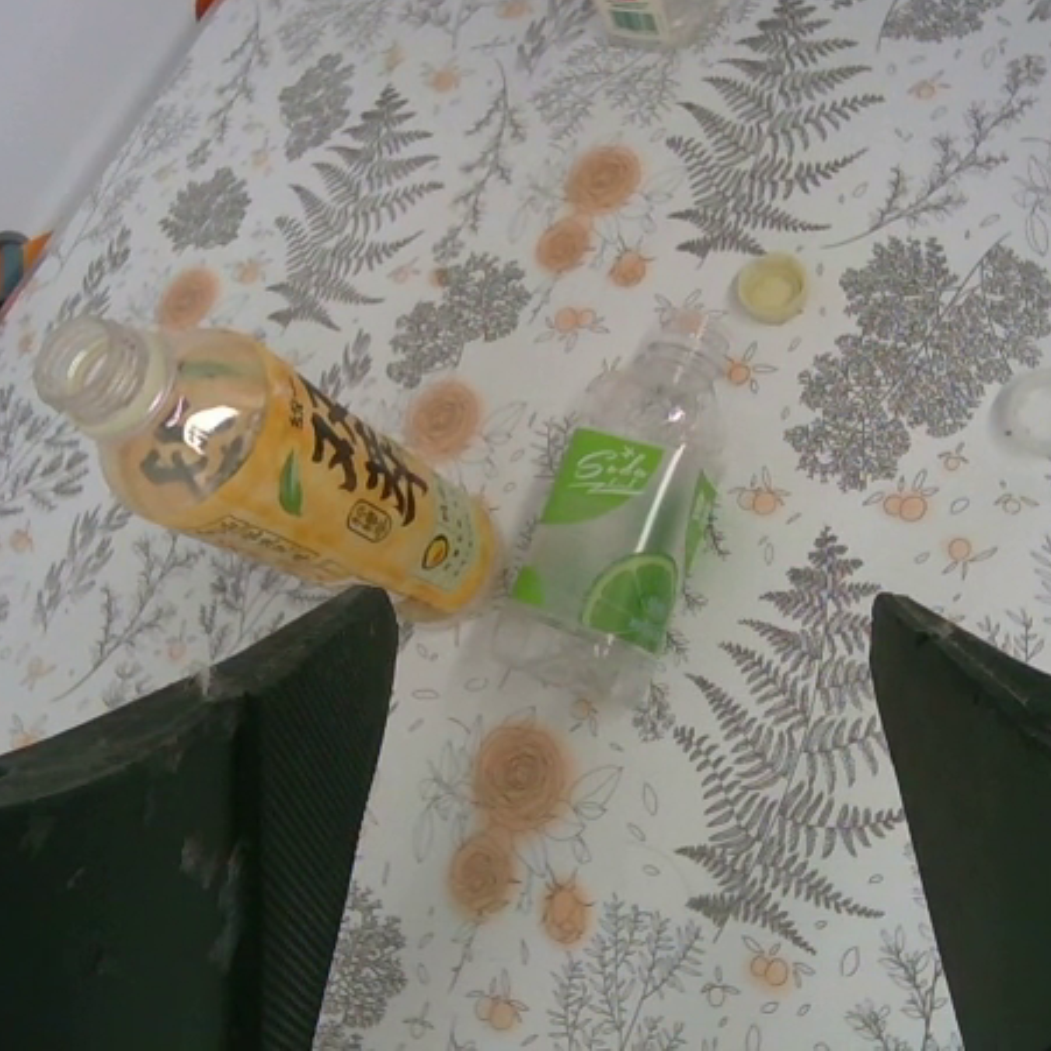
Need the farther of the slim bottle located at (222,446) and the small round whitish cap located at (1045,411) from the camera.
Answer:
the small round whitish cap
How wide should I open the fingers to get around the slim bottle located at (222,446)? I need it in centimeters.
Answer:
My estimate is 5.7 centimeters.
